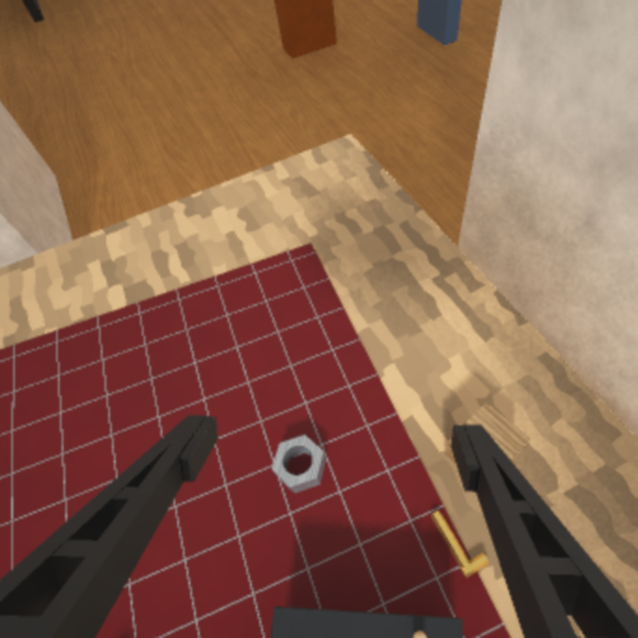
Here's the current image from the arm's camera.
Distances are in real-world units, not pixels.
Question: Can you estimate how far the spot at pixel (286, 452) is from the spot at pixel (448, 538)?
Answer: 0.10 m

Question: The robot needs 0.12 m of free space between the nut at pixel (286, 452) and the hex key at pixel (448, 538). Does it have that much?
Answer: No

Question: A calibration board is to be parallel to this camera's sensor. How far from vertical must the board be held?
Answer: 54 degrees

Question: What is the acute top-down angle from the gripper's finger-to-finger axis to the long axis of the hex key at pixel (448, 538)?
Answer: 61 degrees

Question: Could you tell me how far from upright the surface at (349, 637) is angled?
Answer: 90 degrees

